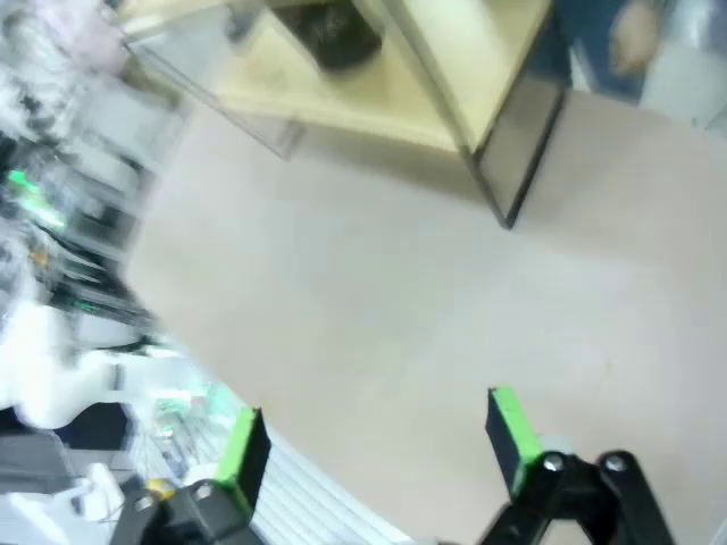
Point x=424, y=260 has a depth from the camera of 489 millimetres.
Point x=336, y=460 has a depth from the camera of 488 millimetres.
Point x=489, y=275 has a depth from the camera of 443 millimetres.
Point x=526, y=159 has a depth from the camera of 448 millimetres.
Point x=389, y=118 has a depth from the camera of 353 millimetres.
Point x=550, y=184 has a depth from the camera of 427 millimetres.
